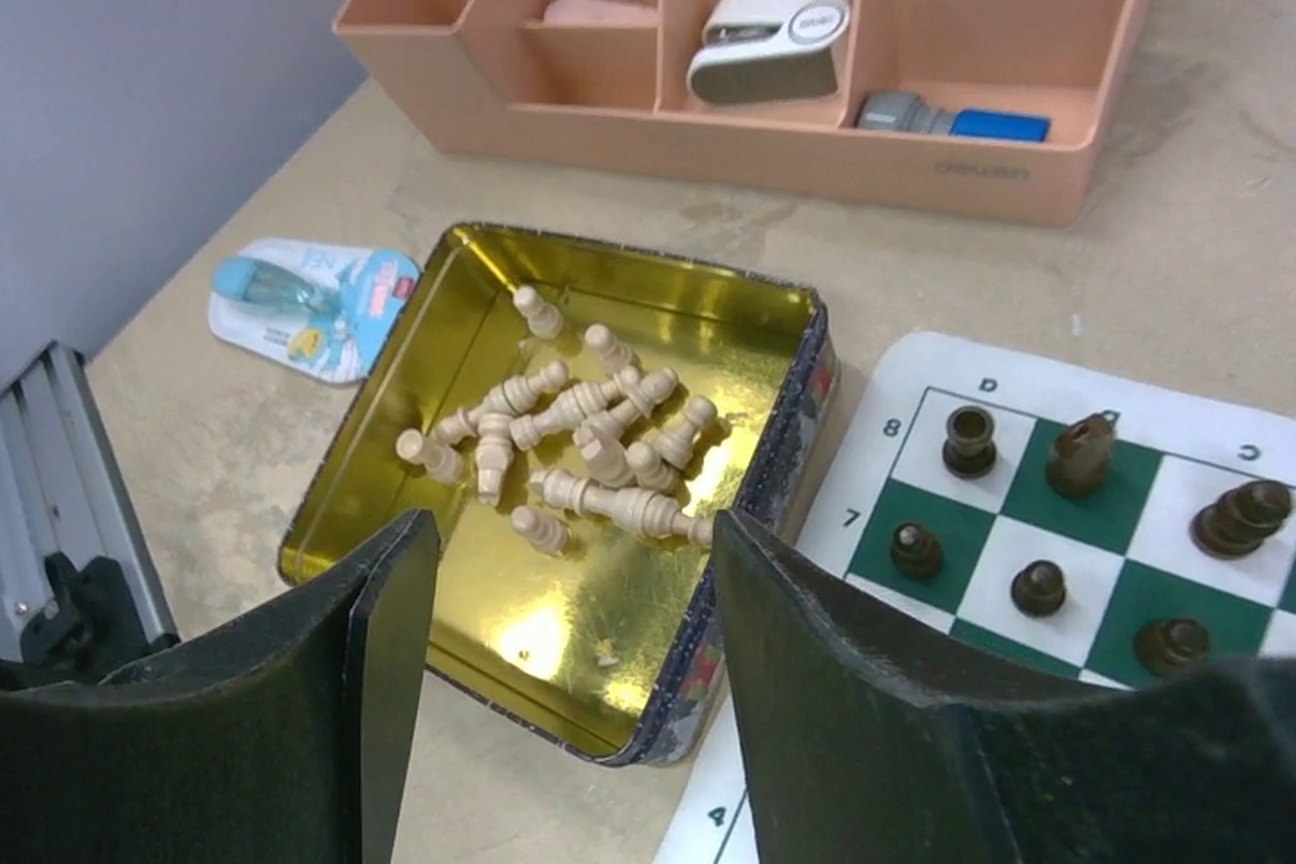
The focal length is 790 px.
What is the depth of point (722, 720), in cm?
26.8
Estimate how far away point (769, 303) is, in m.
0.279
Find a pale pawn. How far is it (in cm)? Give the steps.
Position in the image: (542, 315)
Endpoints: (514, 291), (556, 333)
Size in pixels = √((556 - 514)² + (333 - 291)²) = 59 px
True size ≈ 2.7 cm
Distance = focal length · true size / size in pixels = 790 · 2.7 / 59 = 36.2 cm
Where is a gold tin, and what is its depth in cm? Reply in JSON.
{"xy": [575, 638], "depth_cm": 30.2}
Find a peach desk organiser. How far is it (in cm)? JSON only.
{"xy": [521, 89], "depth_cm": 37.2}
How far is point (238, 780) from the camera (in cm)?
6.3
